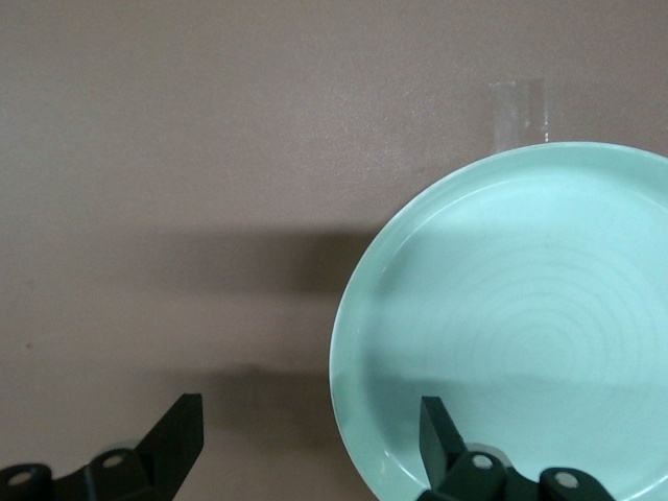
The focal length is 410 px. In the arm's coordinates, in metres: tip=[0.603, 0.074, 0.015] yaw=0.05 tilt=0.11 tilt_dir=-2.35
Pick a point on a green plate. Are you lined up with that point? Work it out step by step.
Green plate: at (522, 313)
Where the gripper would land: (318, 382)
Offset right in the image ≈ 0.088 m
Offset up in the image ≈ 0.035 m
Image right, in the arm's axes = (cos(yaw), sin(yaw)) = (cos(0.05), sin(0.05)) = (0.999, 0.050)
Image up, in the arm's axes = (-sin(yaw), cos(yaw)) = (-0.050, 0.999)
Move = offset right × image right + offset up × image up = 0.088 × (0.999, 0.050) + 0.035 × (-0.050, 0.999) = (0.086, 0.039) m
Target = tip + move = (0.603, 0.074) + (0.086, 0.039) = (0.689, 0.113) m
Distance to move = √(0.086² + 0.039²) = 0.094 m
Lined up (within 0.02 m)? 0.094 ≥ 0.02, so no
